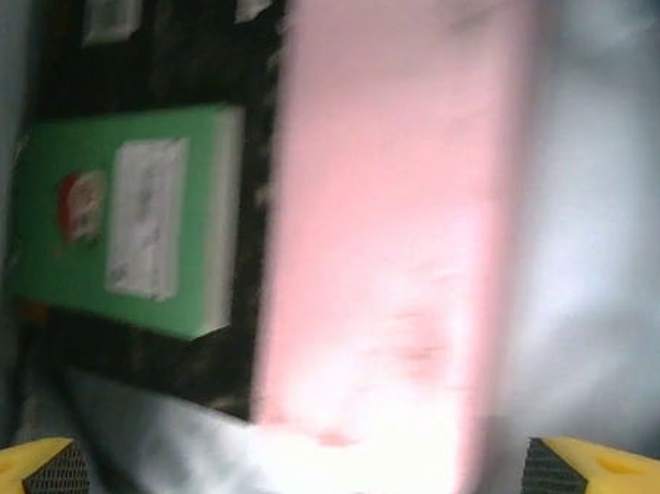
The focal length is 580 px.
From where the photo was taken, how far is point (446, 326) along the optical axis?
189mm

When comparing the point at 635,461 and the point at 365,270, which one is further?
the point at 365,270

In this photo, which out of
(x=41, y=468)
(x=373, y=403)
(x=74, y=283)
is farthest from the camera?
(x=74, y=283)

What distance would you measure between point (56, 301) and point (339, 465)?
0.18 metres

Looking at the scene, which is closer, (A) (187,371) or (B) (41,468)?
(B) (41,468)

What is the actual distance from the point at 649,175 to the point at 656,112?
0.02m

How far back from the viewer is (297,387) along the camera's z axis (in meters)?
0.22

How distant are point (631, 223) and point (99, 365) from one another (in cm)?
24.6

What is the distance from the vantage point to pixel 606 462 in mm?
82

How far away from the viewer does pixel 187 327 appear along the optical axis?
24.4cm

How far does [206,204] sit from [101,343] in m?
0.10

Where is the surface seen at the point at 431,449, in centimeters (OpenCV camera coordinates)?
(3.4, 6.7, 19.2)

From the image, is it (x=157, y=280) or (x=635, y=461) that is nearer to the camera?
(x=635, y=461)

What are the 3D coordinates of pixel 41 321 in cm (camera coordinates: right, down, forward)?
(-16.2, 4.2, 31.5)

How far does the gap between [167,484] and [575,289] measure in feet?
0.75

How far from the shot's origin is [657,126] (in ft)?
0.66

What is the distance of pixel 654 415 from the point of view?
20.2 centimetres

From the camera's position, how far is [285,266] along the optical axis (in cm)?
22.3

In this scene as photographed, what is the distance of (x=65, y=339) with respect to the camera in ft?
0.98

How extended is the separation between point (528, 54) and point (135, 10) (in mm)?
185

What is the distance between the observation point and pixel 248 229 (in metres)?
0.23

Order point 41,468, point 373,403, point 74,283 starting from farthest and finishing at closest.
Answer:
point 74,283 > point 373,403 > point 41,468

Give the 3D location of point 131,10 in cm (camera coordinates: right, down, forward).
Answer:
(-9.5, -11.3, 27.1)
